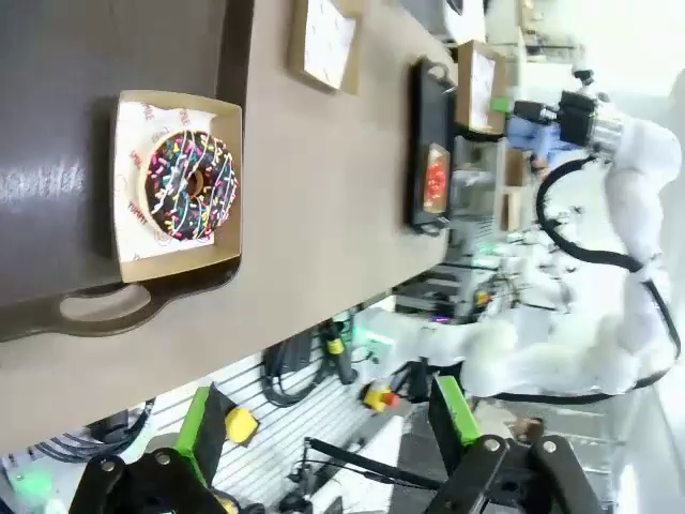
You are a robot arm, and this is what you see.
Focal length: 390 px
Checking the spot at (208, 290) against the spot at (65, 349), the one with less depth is the spot at (65, 349).
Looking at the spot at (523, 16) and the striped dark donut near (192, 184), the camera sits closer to the striped dark donut near (192, 184).
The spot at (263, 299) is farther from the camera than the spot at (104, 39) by 23.3 centimeters.
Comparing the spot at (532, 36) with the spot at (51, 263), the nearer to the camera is the spot at (51, 263).
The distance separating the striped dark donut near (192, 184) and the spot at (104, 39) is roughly 15.1 centimeters.
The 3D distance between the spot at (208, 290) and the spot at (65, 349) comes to 14.6 centimeters.
